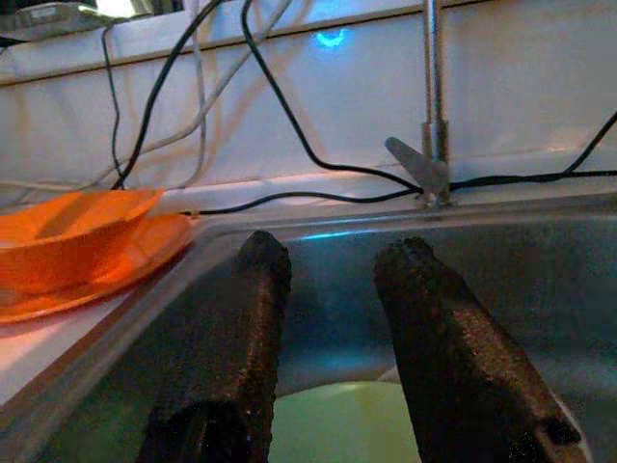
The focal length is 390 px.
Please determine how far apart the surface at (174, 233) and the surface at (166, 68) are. about 17.2 cm
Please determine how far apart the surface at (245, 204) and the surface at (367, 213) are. about 16.7 cm
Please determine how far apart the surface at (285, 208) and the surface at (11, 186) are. about 42.4 cm
